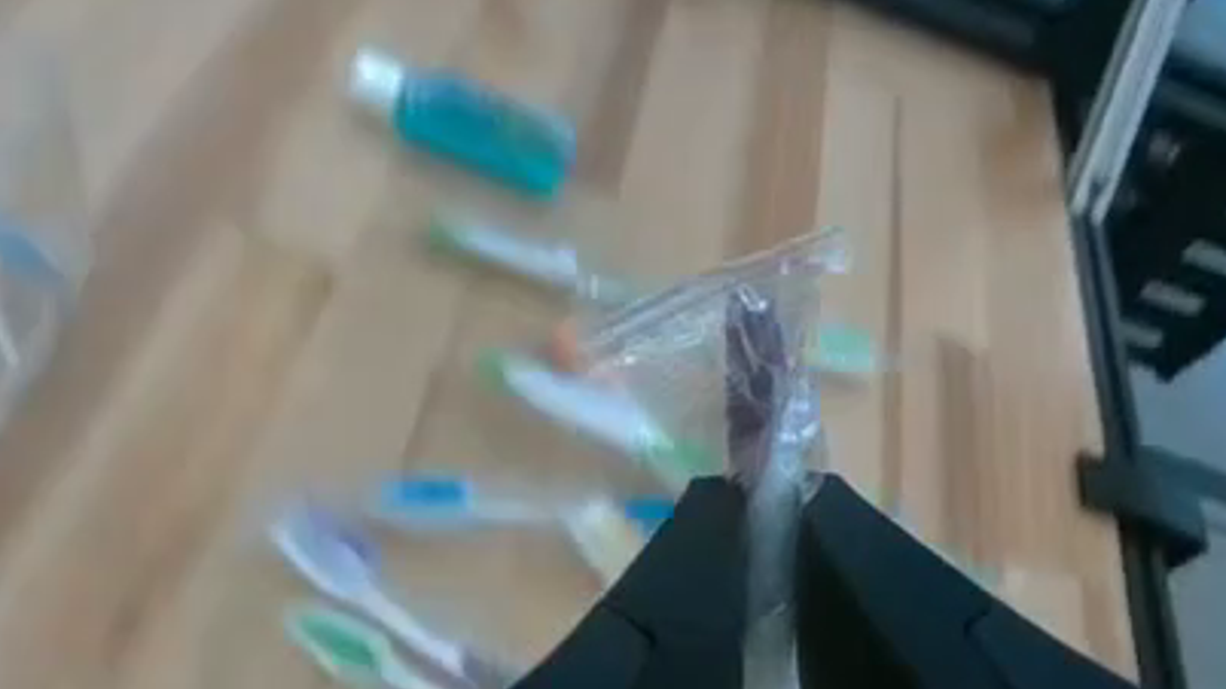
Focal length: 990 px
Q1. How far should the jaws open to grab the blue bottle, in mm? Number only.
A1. 32

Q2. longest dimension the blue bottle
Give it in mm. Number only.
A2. 94

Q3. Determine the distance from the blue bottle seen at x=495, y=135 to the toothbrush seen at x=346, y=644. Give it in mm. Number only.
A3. 204

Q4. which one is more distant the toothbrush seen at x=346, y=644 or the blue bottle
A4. blue bottle

